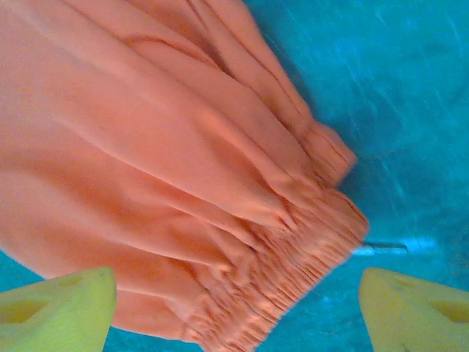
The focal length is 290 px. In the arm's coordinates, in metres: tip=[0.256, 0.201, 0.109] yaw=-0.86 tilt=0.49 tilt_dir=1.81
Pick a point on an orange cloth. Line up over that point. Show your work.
Orange cloth: pixel (166, 158)
Spot straight below the gripper: (287, 219)
Error right in the image ~ -0.065 m
Error up in the image ~ 0.028 m
Image right, in the arm's axes = (cos(yaw), sin(yaw)) = (cos(-0.86), sin(-0.86)) = (0.652, -0.758)
Image up, in the arm's axes = (-sin(yaw), cos(yaw)) = (0.758, 0.652)
Move = error right * image right + error up * image up = -0.065 * (0.652, -0.758) + 0.028 * (0.758, 0.652) = (-0.021, 0.068) m
Goal = tip + move = (0.256, 0.201) + (-0.021, 0.068) = (0.235, 0.269) m
Distance to move = sqrt((-0.021)**2 + 0.068**2) = 0.071 m
Lined up to begin with (within 0.02 m)? 0.071 >= 0.02, so no
